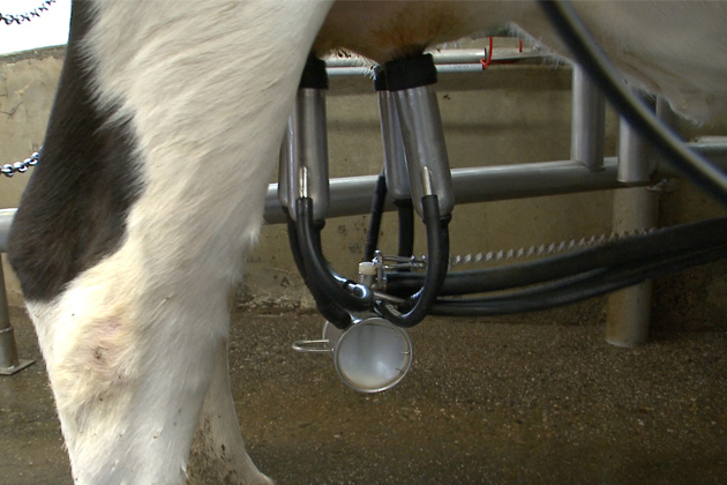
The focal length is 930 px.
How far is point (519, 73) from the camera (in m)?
1.964
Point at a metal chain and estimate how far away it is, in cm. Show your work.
Pixel: (544, 248)
Endpoints: (449, 262), (657, 230)
Size in the image = sqrt((657 - 449)^2 + (262 - 230)^2) = 210 px
True size: about 27.8 cm
Depth = focal length * true size / size in the image = 930 * 27.8 / 210 = 123.1 cm
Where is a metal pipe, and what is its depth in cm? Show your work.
Pixel: (631, 219)
Endpoints: (629, 344), (634, 129)
Size in the image = sqrt((634 - 629)^2 + (344 - 129)^2) = 215 px
True size: about 42.1 cm
Depth = focal length * true size / size in the image = 930 * 42.1 / 215 = 182.1 cm
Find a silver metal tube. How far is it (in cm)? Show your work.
Pixel: (306, 153)
Endpoints: (307, 88), (314, 218)
Size in the image = sqrt((314 - 307)^2 + (218 - 88)^2) = 130 px
True size: about 14.7 cm
Depth = focal length * true size / size in the image = 930 * 14.7 / 130 = 105.2 cm
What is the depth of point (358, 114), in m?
2.026
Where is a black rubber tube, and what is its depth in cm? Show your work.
Pixel: (432, 273)
Endpoints: (405, 327), (435, 195)
Size in the image = sqrt((435 - 405)^2 + (327 - 195)^2) = 135 px
True size: about 15.0 cm
Depth = focal length * true size / size in the image = 930 * 15.0 / 135 = 103.3 cm
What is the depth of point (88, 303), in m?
0.918
